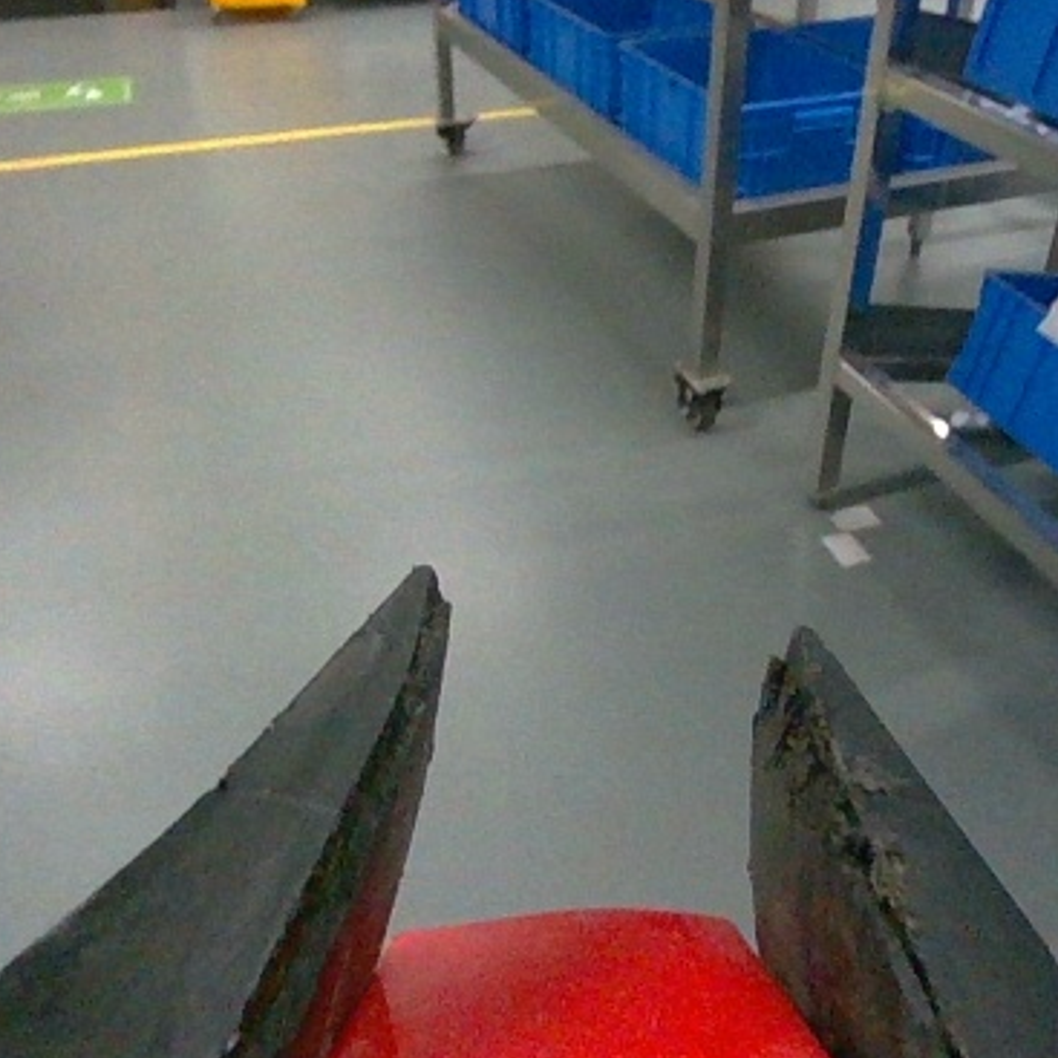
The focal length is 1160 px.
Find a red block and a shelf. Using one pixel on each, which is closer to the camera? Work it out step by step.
Red block: pixel (549, 990), depth ~ 8.1 cm
Shelf: pixel (719, 113), depth ~ 164.7 cm
Depths: 8.1 < 164.7
Closer: red block
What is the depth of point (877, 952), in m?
0.071
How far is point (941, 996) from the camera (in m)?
0.063
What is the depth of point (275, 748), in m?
0.074
